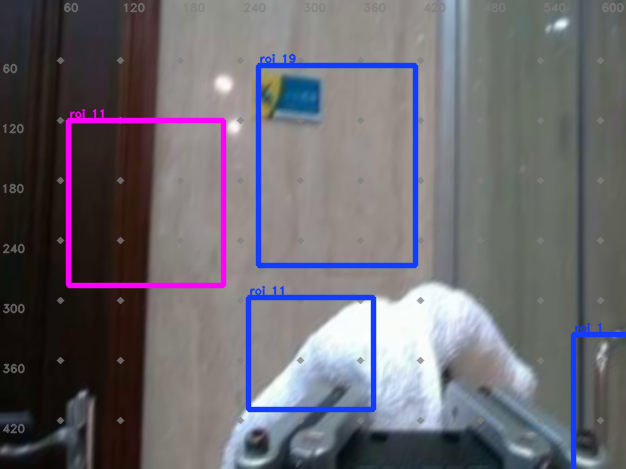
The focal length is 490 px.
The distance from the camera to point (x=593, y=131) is 51 cm.
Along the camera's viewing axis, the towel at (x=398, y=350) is 17 cm out.
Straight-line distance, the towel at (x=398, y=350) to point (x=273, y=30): 77 cm.
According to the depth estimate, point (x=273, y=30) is 87 cm from the camera.
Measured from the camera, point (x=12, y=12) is 93 cm away.
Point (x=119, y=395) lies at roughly 81 cm from the camera.
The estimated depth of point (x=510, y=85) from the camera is 91 cm.
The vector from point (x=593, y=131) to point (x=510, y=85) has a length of 43 cm.
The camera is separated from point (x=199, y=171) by 85 cm.
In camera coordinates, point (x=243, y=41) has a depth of 87 cm.
